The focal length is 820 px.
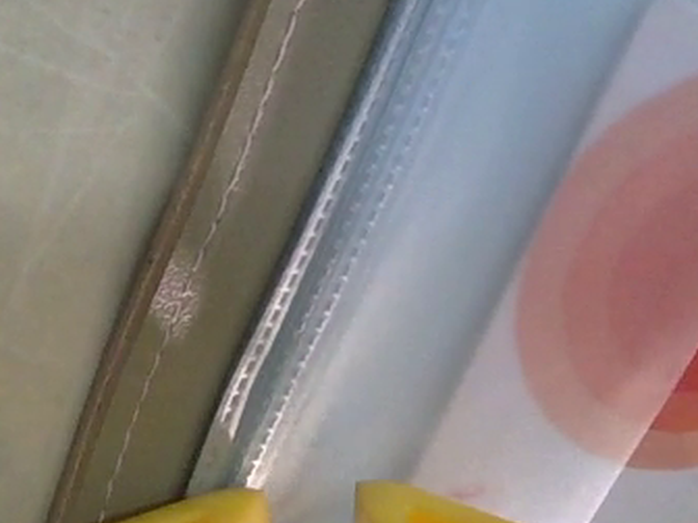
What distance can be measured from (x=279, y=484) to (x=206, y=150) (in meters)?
0.040

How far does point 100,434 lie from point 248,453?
0.017 m

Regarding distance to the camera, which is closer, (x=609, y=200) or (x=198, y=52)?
(x=198, y=52)

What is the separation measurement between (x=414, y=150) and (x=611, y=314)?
4.1 centimetres

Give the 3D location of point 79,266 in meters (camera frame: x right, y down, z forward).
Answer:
(-0.026, 0.000, 0.076)

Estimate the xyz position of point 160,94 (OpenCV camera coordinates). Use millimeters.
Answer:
(-18, -16, 75)

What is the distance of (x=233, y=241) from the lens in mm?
80

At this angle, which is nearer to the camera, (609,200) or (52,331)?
(52,331)

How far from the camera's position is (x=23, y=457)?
0.261 ft

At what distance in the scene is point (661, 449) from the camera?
0.126m

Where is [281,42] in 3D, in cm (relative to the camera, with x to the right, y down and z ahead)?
(-0.6, -2.1, 7.5)

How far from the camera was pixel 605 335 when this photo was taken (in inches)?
4.33

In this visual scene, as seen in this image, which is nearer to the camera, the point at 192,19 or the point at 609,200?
the point at 192,19

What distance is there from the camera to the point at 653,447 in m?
0.125

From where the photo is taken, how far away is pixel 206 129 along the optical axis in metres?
0.079

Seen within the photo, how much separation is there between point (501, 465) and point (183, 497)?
44 mm

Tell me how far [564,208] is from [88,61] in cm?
5.6

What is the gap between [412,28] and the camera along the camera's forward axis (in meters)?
0.078

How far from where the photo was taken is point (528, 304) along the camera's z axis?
10.1 centimetres

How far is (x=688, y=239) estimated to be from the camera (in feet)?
0.357
